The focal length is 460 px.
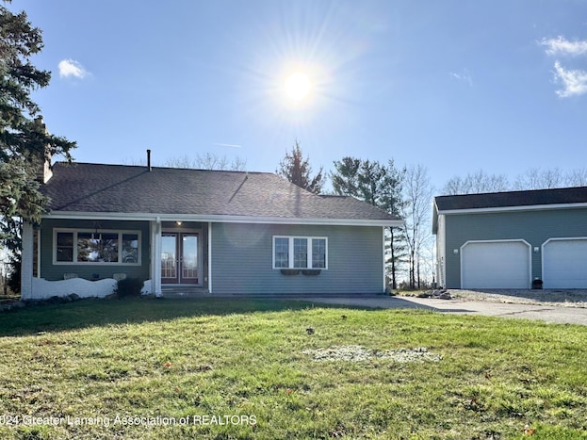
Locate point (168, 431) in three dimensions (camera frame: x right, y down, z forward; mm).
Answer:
(-988, 1663, 3608)

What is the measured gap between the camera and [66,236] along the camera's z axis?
46.0 feet

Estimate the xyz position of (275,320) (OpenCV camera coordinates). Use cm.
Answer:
(-31, 177, 805)

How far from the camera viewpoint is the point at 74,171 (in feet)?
53.4

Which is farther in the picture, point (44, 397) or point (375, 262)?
point (375, 262)

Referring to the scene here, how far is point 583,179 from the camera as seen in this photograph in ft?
110

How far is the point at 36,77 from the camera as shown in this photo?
39.4 ft

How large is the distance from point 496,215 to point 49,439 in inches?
747

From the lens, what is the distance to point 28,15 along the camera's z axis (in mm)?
11822

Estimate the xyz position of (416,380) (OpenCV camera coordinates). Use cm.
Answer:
(125, 163, 466)

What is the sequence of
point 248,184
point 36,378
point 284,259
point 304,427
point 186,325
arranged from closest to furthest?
point 304,427 → point 36,378 → point 186,325 → point 284,259 → point 248,184

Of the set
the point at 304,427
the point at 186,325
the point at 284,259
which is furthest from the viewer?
the point at 284,259

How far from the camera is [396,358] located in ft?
17.9

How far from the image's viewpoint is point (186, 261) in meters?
15.5

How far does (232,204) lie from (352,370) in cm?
1027

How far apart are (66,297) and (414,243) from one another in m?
24.9

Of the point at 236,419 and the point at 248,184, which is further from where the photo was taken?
the point at 248,184

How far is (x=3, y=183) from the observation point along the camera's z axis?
837 cm

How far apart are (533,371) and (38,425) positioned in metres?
4.73

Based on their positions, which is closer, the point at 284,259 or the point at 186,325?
the point at 186,325

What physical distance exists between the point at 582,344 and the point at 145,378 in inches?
211

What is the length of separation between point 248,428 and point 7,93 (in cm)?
986

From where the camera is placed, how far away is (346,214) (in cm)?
1502
